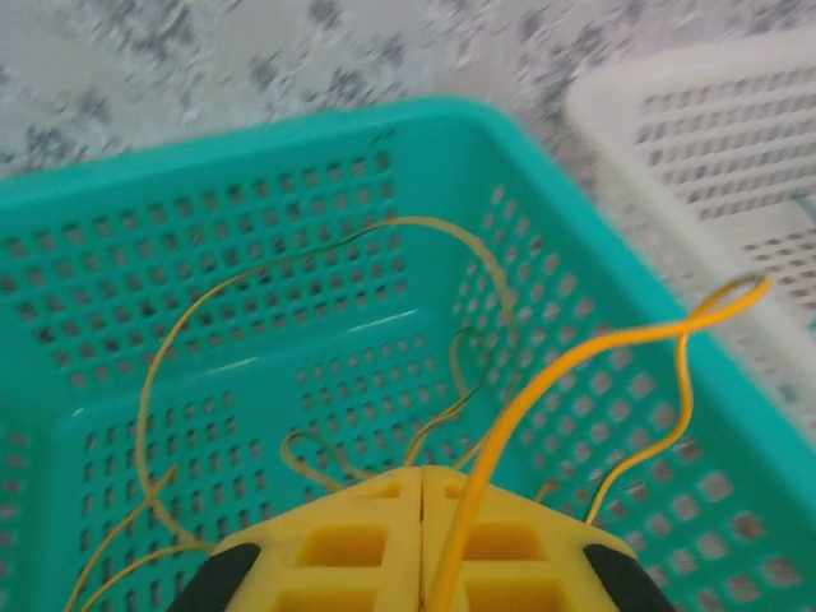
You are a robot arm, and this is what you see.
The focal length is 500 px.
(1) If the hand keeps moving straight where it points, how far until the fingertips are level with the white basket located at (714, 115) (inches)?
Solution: About 8.0 in.
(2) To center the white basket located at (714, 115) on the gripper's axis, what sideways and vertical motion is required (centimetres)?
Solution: Right by 14.9 cm, up by 5.1 cm.
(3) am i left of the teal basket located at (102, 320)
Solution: No.
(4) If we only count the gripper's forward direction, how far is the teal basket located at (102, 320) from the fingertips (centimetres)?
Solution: About 12.6 cm.
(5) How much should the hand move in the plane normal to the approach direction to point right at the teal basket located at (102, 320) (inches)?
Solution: Left by 5.6 in, down by 1.1 in.
